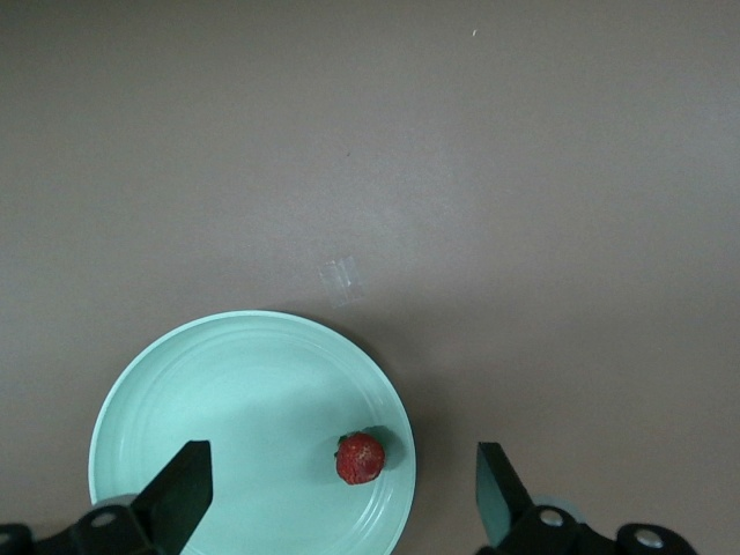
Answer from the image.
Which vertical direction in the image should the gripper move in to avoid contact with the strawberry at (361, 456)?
up
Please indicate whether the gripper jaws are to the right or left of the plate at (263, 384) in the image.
right
